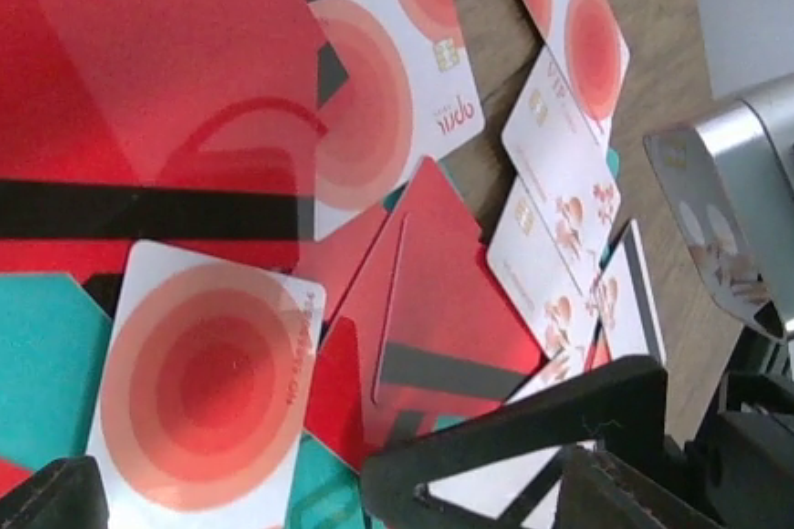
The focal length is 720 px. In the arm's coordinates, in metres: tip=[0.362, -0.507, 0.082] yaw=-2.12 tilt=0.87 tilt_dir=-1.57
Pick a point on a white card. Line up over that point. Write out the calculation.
White card: pixel (214, 340)
Going straight down, the gripper lands at: (104, 412)
Offset right in the picture ≈ 0.025 m
Offset up in the picture ≈ 0.012 m
Picture right, in the arm's axes = (cos(yaw), sin(yaw)) = (cos(-2.12), sin(-2.12)) = (-0.522, -0.853)
Picture up, in the arm's axes = (-sin(yaw), cos(yaw)) = (0.853, -0.522)
Move = offset right · picture right + offset up · picture up = 0.025 · (-0.522, -0.853) + 0.012 · (0.853, -0.522) = (-0.003, -0.028) m
Goal = tip + move = (0.362, -0.507) + (-0.003, -0.028) = (0.359, -0.535) m
Length of the move = √((-0.003)² + (-0.028)²) = 0.028 m
Lined up before moving (within 0.02 m)? 0.028 ≥ 0.02, so no
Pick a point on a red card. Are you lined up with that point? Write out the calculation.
Red card: pixel (95, 121)
Going straight down, the gripper lands at: (104, 412)
Offset right in the picture ≈ -0.001 m
Offset up in the picture ≈ 0.057 m
Picture right, in the arm's axes = (cos(yaw), sin(yaw)) = (cos(-2.12), sin(-2.12)) = (-0.522, -0.853)
Picture up, in the arm's axes = (-sin(yaw), cos(yaw)) = (0.853, -0.522)
Move = offset right · picture right + offset up · picture up = -0.001 · (-0.522, -0.853) + 0.057 · (0.853, -0.522) = (0.049, -0.029) m
Goal = tip + move = (0.362, -0.507) + (0.049, -0.029) = (0.411, -0.536) m
Length of the move = √(0.049² + (-0.029)²) = 0.057 m
Lined up (within 0.02 m)? 0.057 ≥ 0.02, so no
